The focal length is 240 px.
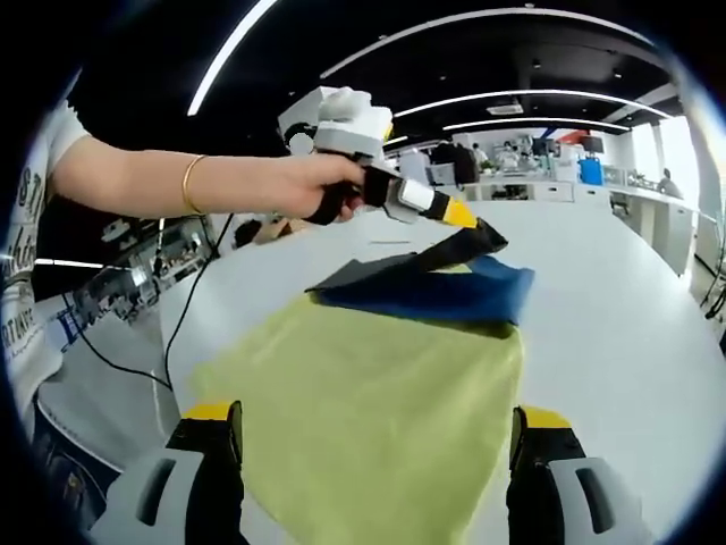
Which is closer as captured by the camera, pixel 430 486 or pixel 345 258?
pixel 430 486

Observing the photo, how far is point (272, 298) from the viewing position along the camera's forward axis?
452mm

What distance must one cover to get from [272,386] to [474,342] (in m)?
0.207

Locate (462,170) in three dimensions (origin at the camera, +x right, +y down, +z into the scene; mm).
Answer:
(872, -1201, 2010)

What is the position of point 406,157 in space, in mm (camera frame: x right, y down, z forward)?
(361, -1459, 2254)

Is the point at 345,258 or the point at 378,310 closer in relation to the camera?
the point at 378,310

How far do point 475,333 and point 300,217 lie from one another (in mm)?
203

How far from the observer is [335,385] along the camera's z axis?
0.681 feet

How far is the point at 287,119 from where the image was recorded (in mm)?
2645

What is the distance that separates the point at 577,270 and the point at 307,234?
42.38 inches

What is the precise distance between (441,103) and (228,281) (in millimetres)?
5175

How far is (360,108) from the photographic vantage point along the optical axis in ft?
0.549

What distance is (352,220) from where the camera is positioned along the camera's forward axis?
1116mm

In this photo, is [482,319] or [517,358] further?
[482,319]

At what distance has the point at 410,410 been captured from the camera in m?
0.165

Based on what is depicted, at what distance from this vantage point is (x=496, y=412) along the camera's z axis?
139 millimetres

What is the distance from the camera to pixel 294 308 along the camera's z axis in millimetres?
374
